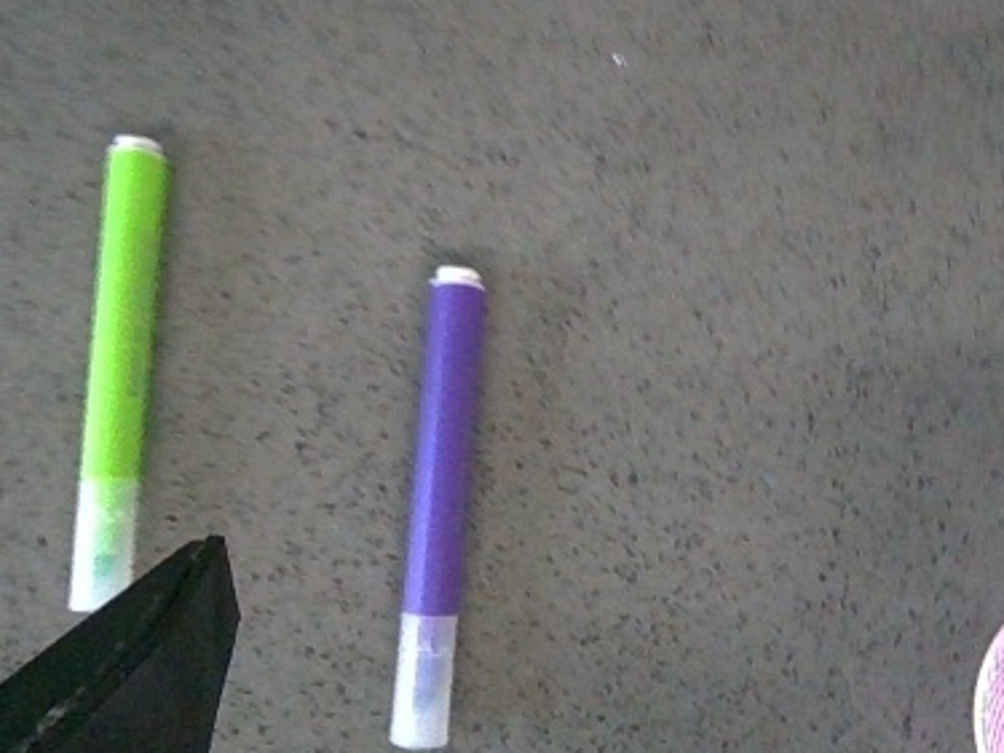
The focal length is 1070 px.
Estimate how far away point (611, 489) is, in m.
0.311
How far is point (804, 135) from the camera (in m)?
0.334
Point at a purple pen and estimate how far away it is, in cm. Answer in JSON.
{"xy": [456, 290], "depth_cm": 30.4}
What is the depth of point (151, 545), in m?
0.298
